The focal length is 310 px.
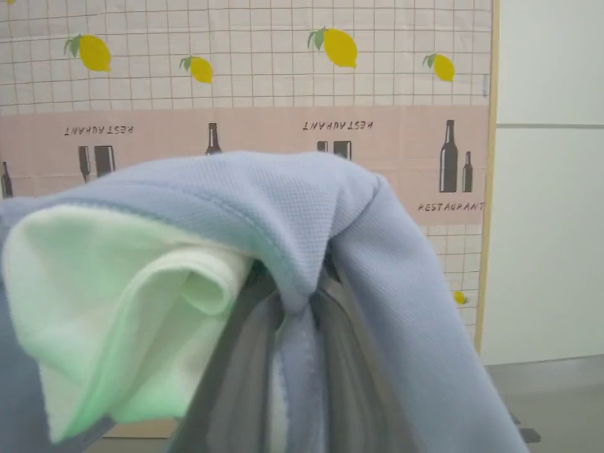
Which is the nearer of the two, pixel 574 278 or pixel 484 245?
pixel 484 245

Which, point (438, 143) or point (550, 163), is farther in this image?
point (550, 163)

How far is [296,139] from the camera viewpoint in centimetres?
75.7

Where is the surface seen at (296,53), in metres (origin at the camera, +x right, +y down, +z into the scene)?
(-0.015, -0.416, 0.716)

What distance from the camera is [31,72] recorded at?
2.287ft

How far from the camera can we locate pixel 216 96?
0.73 meters

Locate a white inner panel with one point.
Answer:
(121, 283)

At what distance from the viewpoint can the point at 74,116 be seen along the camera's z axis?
0.73m

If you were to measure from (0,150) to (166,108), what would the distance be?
476 millimetres

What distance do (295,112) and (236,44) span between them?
0.693 feet

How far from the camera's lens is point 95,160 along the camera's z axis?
752 mm

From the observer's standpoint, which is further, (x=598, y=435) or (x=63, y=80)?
(x=598, y=435)

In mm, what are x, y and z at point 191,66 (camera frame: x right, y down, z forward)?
(-269, -390, 712)

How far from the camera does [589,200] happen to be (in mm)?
961

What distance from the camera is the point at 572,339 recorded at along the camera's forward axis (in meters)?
1.06

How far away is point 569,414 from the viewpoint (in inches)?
36.79

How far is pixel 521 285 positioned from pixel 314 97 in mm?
888

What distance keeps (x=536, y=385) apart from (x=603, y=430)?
201mm
